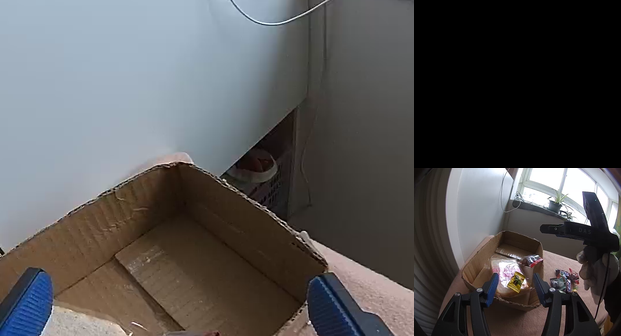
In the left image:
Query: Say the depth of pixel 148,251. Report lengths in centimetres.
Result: 30.0 centimetres
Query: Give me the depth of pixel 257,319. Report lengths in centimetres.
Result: 24.6 centimetres
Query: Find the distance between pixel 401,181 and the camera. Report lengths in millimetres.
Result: 657 millimetres
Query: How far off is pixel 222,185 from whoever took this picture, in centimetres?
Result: 27.1 centimetres
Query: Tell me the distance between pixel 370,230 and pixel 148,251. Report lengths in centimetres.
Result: 65.6 centimetres
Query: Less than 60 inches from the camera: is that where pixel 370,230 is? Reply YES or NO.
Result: YES
